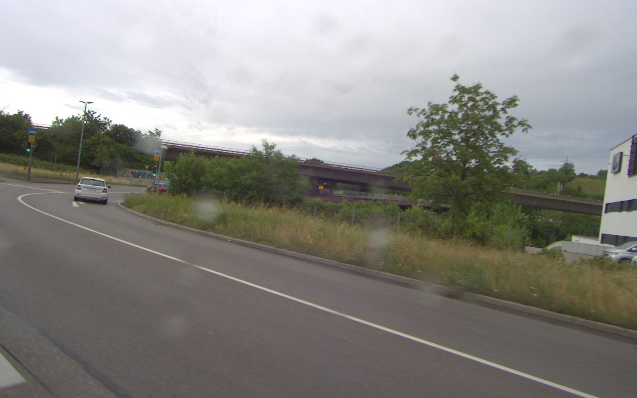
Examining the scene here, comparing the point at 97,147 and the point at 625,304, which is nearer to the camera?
the point at 625,304

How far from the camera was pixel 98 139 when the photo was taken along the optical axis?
59.1 meters

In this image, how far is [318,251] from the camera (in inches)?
403

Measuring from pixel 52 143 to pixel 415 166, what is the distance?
66.7 metres

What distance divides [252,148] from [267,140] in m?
1.07

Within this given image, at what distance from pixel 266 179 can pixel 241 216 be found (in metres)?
8.44

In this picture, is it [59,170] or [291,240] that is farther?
[59,170]

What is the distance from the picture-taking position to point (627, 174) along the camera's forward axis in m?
40.4

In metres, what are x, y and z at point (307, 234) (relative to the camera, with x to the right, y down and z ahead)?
(-0.37, 1.15, 11.55)

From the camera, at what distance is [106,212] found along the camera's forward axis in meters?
15.6

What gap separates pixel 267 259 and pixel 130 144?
7768 cm

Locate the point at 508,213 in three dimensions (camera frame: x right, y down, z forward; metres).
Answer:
(11.30, 0.83, 20.87)

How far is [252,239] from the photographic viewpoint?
1170cm

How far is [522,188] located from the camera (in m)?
10.5

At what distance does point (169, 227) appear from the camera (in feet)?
44.1

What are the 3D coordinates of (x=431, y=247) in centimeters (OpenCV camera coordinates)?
(356, 149, 1102)

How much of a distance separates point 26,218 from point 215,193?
61.7 feet

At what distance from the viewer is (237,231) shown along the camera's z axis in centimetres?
1265

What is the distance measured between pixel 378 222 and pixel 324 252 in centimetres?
1117

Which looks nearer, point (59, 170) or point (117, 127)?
point (59, 170)

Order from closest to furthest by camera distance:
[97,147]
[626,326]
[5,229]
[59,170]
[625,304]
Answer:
[626,326]
[625,304]
[5,229]
[59,170]
[97,147]

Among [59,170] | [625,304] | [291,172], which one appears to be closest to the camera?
[625,304]

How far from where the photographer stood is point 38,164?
48.0m
